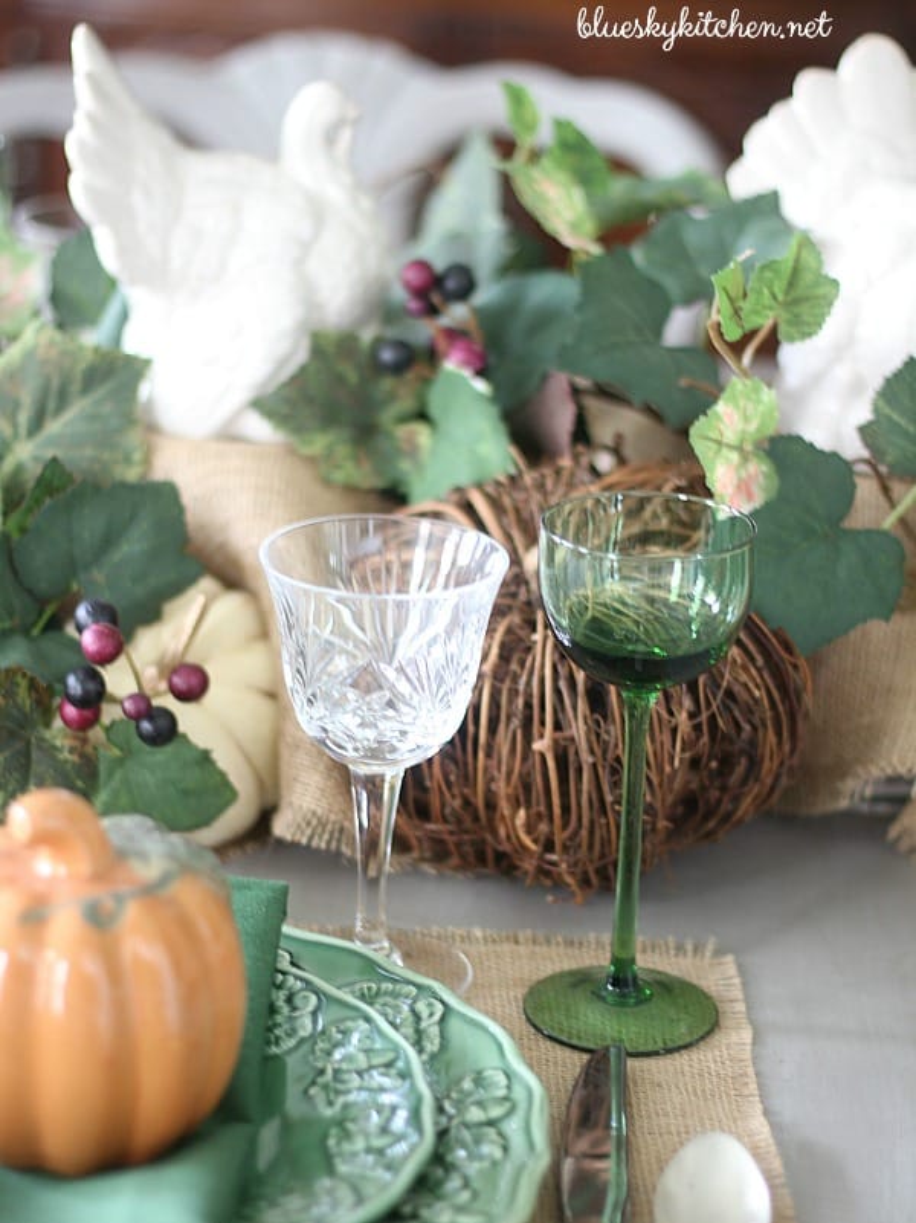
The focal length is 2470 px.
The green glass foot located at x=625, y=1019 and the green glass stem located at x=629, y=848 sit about 6 cm from each other.
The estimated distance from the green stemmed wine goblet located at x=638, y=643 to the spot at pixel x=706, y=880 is 17 cm.
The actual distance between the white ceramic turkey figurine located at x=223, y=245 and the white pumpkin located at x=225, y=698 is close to 18 cm.
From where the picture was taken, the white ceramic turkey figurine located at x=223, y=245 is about 96 cm away.
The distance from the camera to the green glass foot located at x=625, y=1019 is 81 cm.
